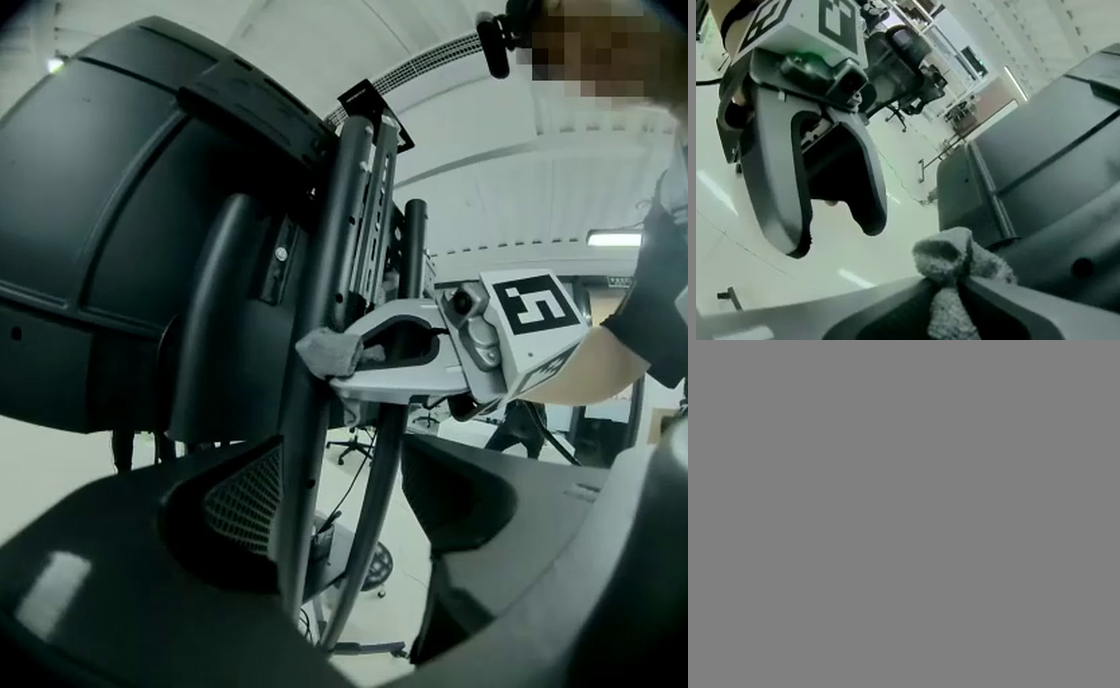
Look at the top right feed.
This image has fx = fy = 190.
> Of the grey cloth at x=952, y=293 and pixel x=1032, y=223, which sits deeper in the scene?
pixel x=1032, y=223
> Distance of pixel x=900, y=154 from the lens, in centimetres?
~291.3cm
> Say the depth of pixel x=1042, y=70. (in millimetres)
~3114mm
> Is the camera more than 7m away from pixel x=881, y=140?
no
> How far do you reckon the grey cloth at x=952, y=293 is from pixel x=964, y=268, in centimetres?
~1.5cm
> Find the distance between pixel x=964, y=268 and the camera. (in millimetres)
~94mm
